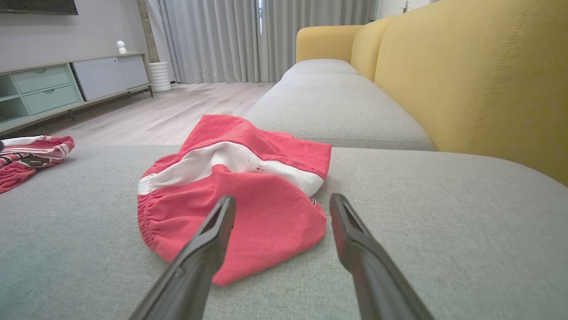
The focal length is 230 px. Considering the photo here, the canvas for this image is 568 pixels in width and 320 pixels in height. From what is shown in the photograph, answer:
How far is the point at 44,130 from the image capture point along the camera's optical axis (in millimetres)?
1842

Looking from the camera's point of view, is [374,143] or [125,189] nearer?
[125,189]

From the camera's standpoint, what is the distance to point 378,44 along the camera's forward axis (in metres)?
1.496

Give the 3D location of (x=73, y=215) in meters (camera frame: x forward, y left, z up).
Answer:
(0.259, 0.248, -0.064)

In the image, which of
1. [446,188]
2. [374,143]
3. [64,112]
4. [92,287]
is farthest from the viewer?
[64,112]

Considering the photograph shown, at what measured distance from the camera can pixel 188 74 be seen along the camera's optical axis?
149.61 inches

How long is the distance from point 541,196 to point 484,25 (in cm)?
39.9

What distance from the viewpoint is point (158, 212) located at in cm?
19.9

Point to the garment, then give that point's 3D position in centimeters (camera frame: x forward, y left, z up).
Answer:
(240, 183), at (20.2, 3.8, -2.1)

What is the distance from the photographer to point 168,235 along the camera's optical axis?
0.192m

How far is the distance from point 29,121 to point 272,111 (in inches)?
77.03

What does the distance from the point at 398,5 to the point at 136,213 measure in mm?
2618

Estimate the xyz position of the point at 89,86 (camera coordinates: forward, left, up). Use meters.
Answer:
(2.054, 1.716, 0.652)

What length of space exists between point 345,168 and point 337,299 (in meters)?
0.207

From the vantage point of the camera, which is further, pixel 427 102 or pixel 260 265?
pixel 427 102

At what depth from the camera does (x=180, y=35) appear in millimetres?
3585

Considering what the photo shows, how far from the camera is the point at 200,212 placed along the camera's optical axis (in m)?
0.204

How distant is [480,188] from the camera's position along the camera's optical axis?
0.302m

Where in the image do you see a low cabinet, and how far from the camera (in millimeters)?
[46, 88], 1708 millimeters
